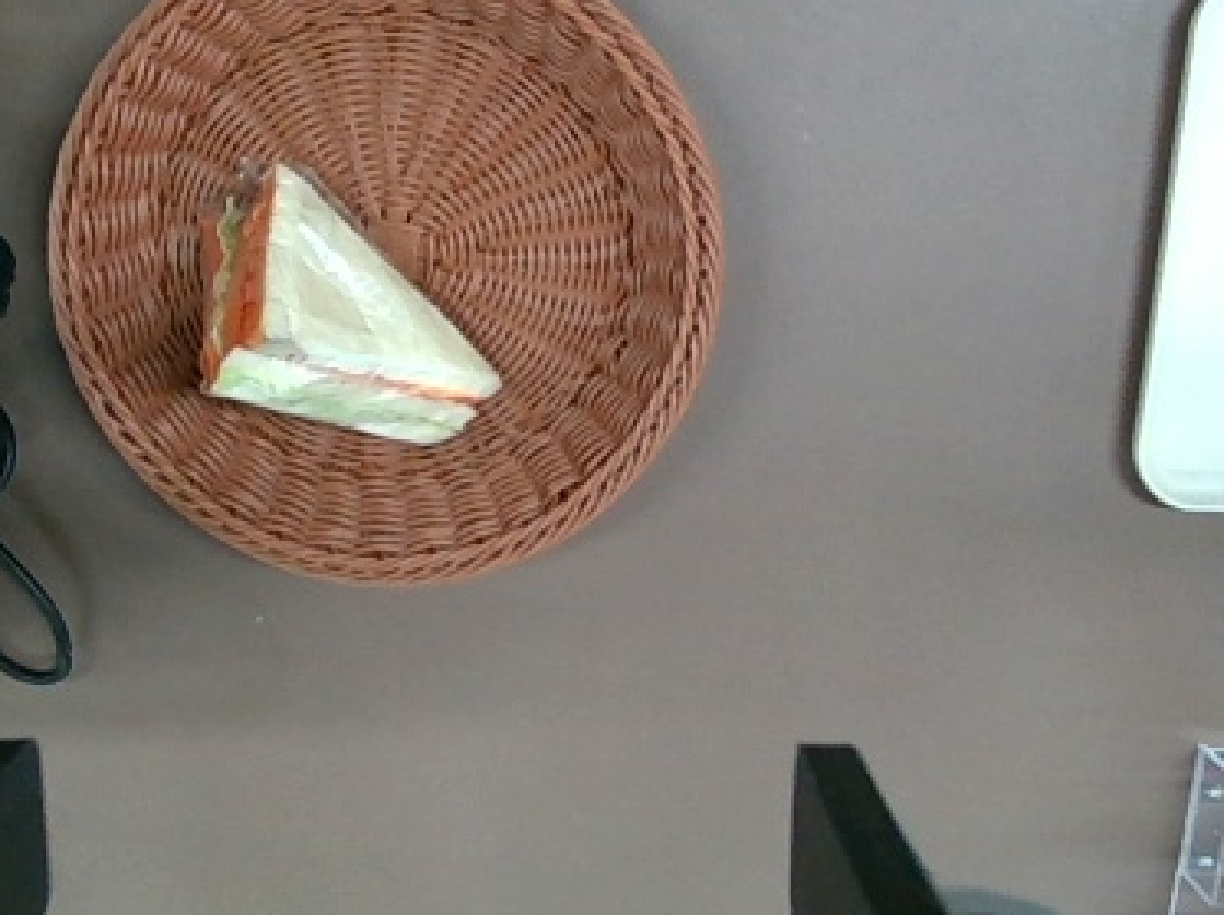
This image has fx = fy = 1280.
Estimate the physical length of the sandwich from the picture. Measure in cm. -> About 12.8 cm.
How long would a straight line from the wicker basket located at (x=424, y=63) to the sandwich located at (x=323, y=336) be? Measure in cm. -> About 14.6 cm.
